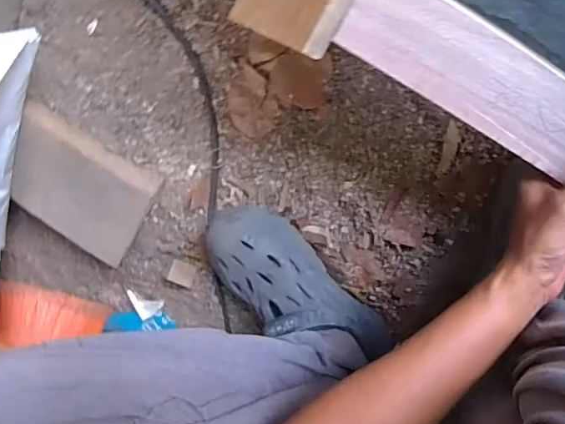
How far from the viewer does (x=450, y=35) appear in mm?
323

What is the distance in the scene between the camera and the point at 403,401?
1.114 feet

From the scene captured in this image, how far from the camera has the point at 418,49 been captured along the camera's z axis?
1.105 feet

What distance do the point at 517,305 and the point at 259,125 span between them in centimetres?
31.9

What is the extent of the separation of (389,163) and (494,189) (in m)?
0.109

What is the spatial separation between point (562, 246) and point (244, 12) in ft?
0.957

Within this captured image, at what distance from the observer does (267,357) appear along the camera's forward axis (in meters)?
0.492

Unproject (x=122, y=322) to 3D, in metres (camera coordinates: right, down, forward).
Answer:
(-0.237, 0.168, 0.725)

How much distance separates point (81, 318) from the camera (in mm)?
750

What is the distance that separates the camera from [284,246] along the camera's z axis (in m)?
0.569

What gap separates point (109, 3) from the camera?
1.656ft

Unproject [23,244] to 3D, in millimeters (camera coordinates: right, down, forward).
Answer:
(-420, 67, 757)

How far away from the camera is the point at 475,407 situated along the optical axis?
0.366m

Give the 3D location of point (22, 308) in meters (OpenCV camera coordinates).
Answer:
(-0.437, 0.176, 0.773)

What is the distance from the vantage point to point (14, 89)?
0.475m

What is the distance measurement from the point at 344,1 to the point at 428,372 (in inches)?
10.56

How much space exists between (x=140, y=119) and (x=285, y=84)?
0.170 meters

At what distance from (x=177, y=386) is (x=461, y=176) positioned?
12.81 inches
